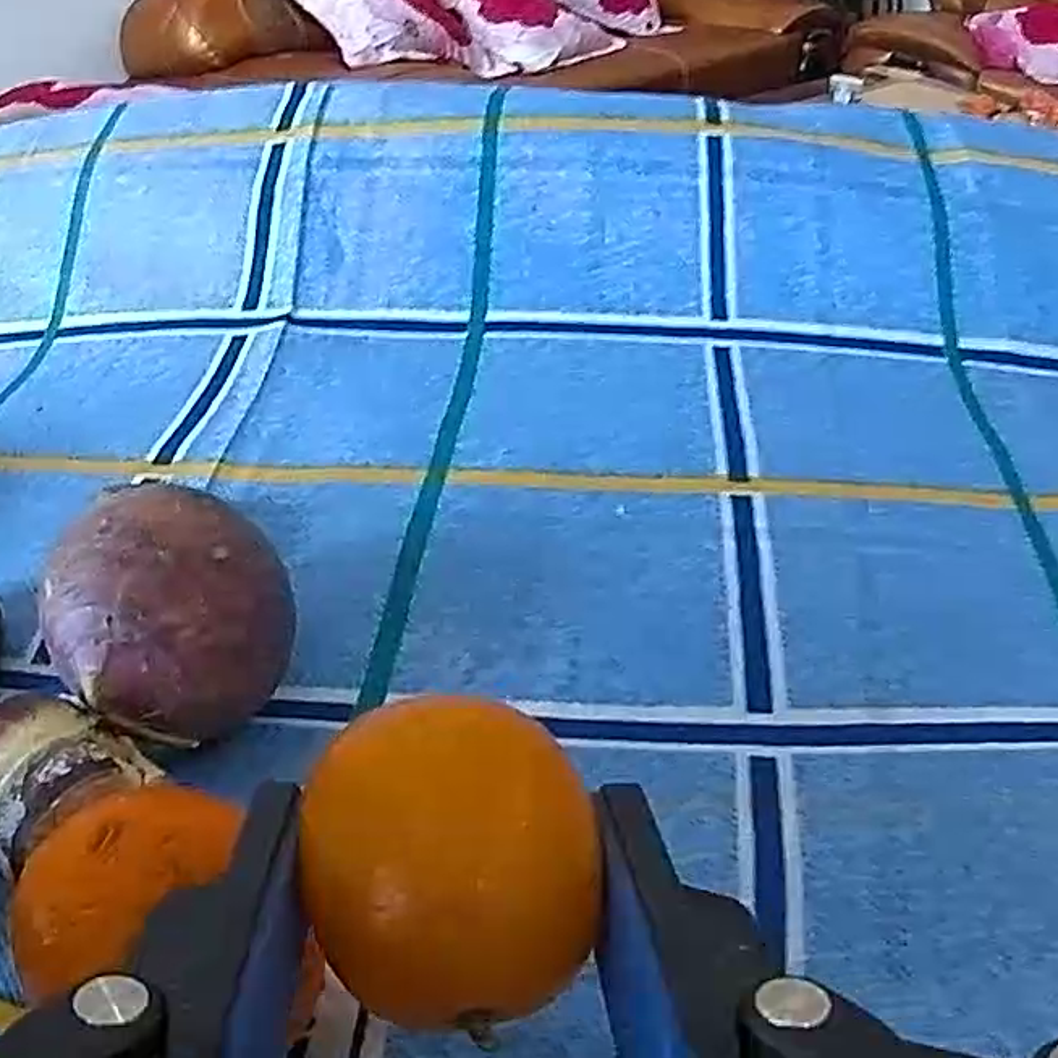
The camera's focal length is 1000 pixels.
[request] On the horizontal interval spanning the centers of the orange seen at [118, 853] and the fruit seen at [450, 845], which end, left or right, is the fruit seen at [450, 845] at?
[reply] Right
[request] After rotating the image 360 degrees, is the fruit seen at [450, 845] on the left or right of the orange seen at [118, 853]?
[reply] Right
